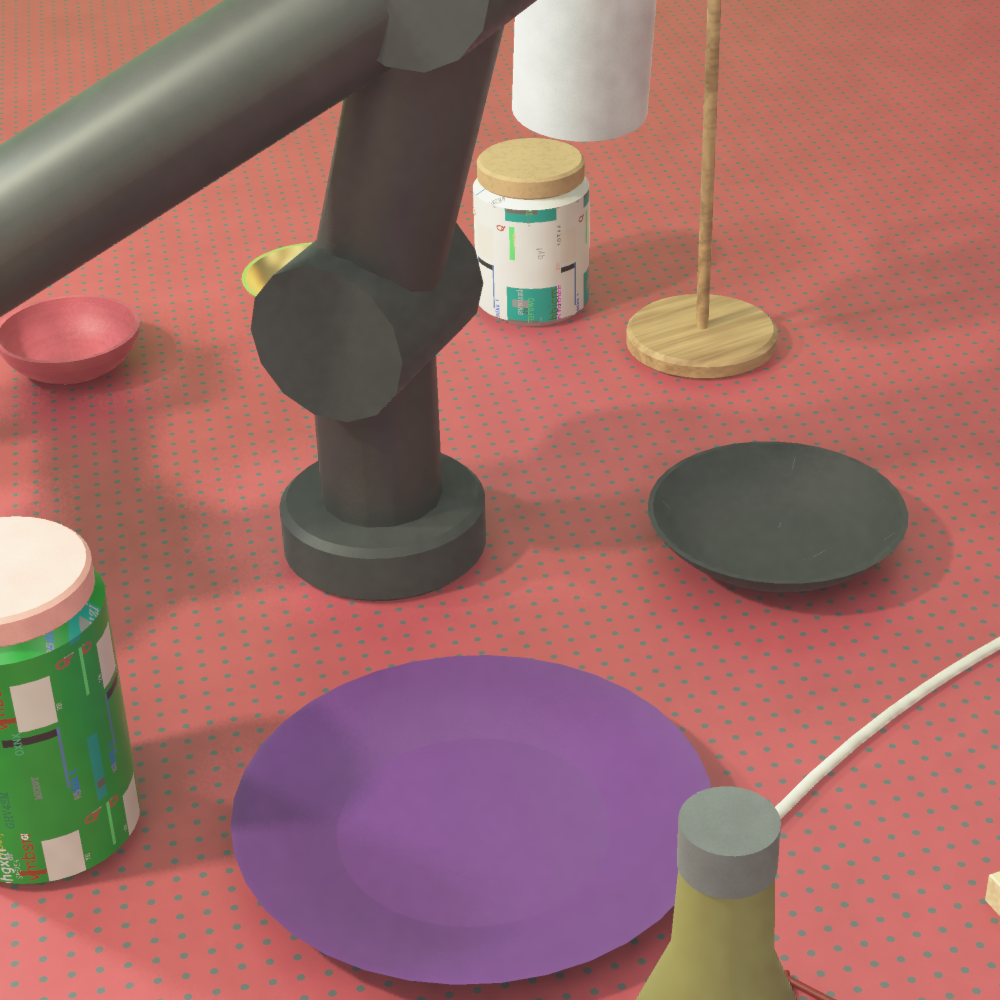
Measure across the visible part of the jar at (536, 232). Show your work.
Physical size ≈ 7.6 cm
Edge pixels: (474, 232), (588, 232)
Size in the image = 588 - 474 = 114 px
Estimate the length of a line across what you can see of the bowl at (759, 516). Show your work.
Physical size ≈ 14.2 cm
Edge pixels: (649, 516), (907, 516)
Size in the image = 907 - 649 = 258 px
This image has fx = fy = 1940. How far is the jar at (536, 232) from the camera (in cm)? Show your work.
Distance = focal length · physical size / size in the image = 1940 · 7.6 / 114 = 129.3 cm
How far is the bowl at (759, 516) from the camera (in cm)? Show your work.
Distance = focal length · physical size / size in the image = 1940 · 14.2 / 258 = 106.8 cm
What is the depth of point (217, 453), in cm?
119.1
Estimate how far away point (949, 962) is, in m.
0.828
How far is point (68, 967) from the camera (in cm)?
83.7
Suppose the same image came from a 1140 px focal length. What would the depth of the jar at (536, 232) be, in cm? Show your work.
Distance = focal length · physical size / size in the image = 1140 · 7.6 / 114 = 76.0 cm
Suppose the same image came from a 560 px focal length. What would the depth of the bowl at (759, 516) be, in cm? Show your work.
Distance = focal length · physical size / size in the image = 560 · 14.2 / 258 = 30.8 cm
